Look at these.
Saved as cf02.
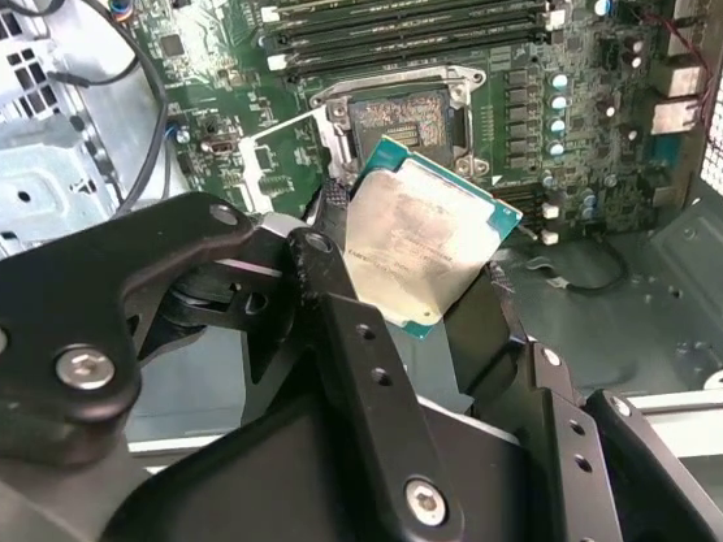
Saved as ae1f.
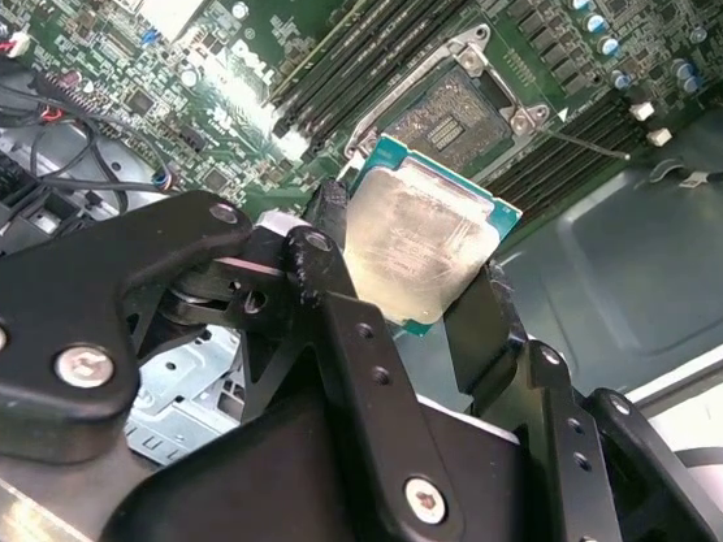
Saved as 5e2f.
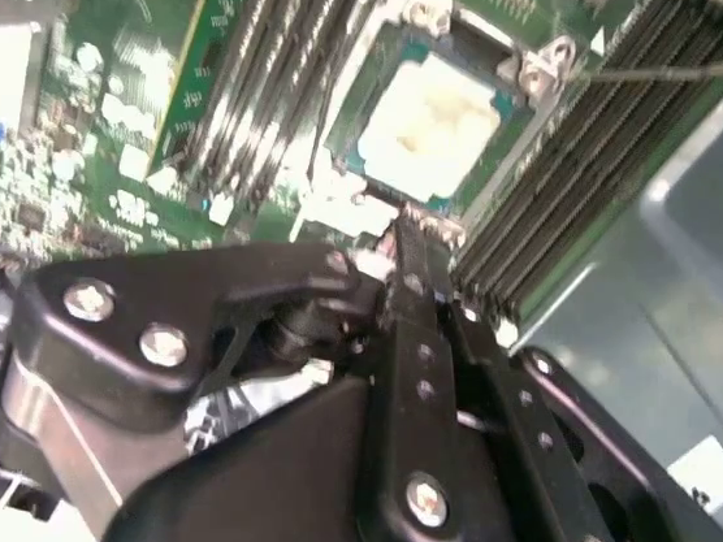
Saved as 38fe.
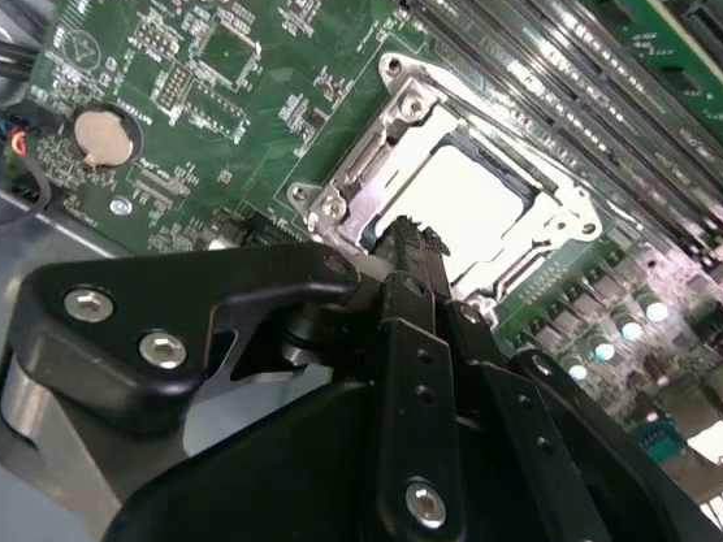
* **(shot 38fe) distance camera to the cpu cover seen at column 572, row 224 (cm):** 19
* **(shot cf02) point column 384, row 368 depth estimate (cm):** 8
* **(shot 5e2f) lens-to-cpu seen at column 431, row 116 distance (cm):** 19
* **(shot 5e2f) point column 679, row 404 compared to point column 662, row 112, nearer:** point column 662, row 112
